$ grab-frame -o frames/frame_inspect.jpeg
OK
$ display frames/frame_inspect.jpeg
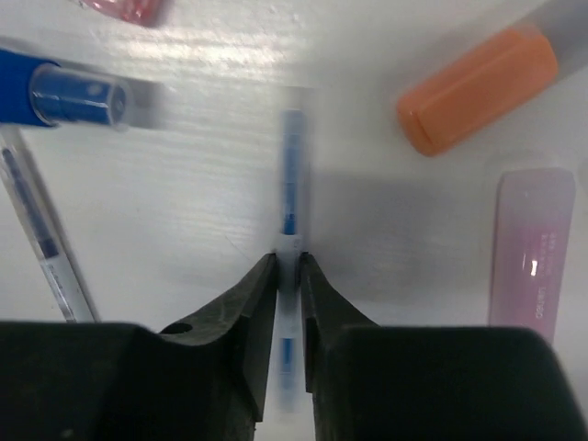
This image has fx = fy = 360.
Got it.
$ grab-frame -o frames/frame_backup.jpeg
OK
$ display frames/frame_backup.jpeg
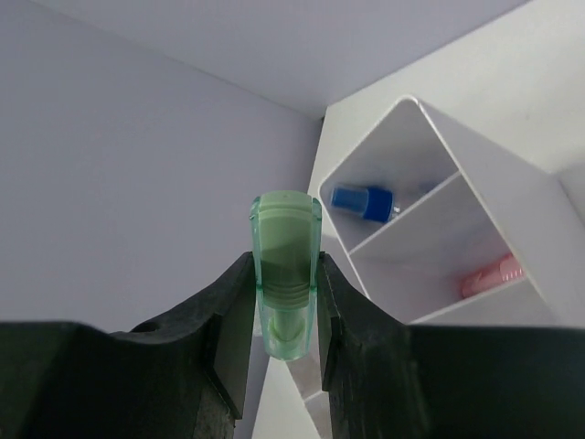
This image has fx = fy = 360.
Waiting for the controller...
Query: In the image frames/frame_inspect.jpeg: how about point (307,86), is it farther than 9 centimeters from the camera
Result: yes
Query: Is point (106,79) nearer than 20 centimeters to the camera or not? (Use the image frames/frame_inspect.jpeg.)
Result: yes
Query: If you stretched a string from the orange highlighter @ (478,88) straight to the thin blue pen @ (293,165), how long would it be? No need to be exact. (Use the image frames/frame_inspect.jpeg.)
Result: 7 centimeters
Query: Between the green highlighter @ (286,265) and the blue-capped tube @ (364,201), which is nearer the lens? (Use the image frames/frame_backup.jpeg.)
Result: the green highlighter
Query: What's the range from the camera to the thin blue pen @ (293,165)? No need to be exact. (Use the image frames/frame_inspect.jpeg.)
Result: 14 centimeters
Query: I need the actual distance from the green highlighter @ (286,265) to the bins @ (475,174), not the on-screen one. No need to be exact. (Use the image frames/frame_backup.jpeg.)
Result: 10 centimeters
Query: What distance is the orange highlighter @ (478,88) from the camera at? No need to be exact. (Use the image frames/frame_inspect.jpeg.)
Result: 11 centimeters
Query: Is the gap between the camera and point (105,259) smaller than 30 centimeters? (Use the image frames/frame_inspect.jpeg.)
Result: yes
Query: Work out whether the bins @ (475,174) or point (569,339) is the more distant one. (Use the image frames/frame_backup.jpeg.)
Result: the bins @ (475,174)
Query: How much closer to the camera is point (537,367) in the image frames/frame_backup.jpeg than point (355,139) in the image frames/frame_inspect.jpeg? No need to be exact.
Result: 10 centimeters
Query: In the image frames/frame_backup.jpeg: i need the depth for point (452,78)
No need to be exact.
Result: 35 centimeters
